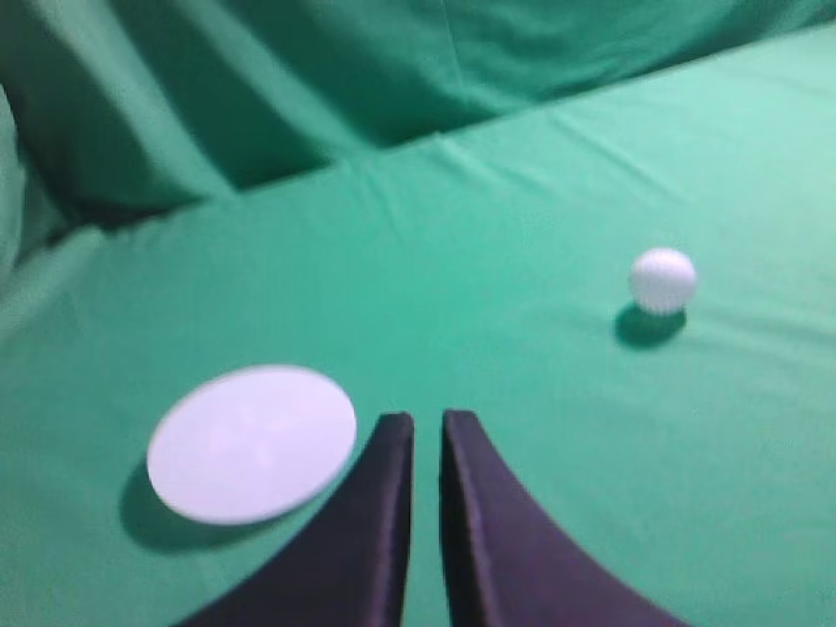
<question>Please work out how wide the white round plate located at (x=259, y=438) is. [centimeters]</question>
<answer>11.6 cm</answer>
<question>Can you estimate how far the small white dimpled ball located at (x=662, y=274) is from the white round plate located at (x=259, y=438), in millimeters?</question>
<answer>259 mm</answer>
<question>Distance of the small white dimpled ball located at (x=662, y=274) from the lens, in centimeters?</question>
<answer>38.7 cm</answer>
